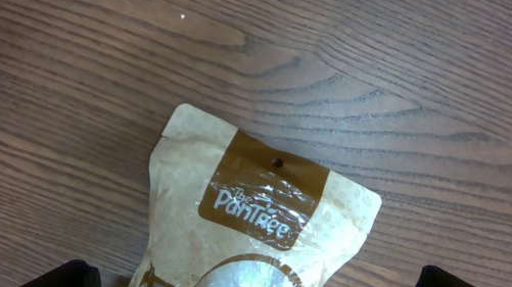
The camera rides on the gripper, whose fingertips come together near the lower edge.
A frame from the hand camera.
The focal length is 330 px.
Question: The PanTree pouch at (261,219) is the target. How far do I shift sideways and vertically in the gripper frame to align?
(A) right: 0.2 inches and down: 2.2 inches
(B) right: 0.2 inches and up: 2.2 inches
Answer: A

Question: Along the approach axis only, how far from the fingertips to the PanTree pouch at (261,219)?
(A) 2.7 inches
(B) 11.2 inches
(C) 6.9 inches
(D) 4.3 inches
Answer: D

